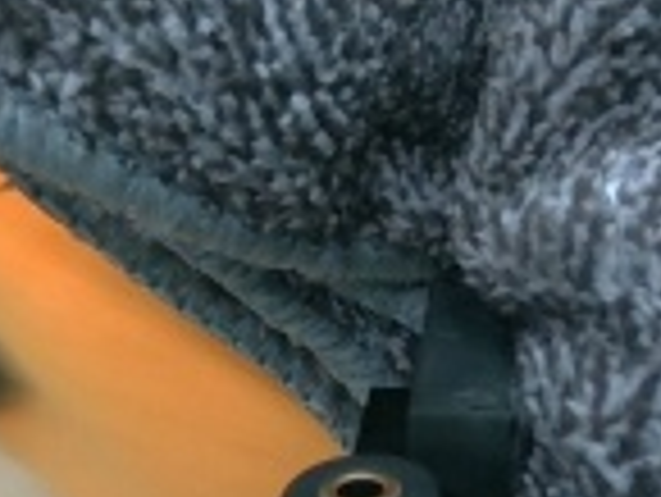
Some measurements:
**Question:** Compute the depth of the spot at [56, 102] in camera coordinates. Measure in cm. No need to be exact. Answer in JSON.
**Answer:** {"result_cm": 9}

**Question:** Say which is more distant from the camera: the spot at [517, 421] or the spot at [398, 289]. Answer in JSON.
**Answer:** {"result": "spot at [398, 289]"}

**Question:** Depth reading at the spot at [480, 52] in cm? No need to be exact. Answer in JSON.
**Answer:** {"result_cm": 9}

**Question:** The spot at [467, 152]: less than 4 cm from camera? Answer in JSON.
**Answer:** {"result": false}

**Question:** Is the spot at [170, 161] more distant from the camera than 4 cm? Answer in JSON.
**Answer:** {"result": true}

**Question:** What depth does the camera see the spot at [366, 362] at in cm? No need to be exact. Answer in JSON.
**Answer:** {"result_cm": 11}

